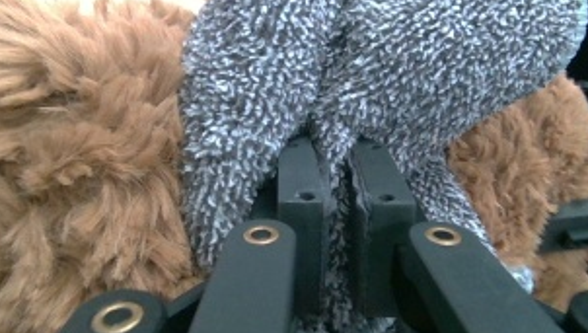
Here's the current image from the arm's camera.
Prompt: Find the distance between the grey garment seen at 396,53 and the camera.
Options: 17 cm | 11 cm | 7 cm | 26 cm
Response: 11 cm

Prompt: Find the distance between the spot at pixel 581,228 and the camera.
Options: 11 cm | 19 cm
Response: 19 cm

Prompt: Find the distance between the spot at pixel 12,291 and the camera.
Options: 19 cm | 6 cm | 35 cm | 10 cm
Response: 10 cm

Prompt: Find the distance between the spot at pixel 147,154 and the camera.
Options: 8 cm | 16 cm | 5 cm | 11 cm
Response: 11 cm

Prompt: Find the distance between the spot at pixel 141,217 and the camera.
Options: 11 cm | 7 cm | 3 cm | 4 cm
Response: 11 cm

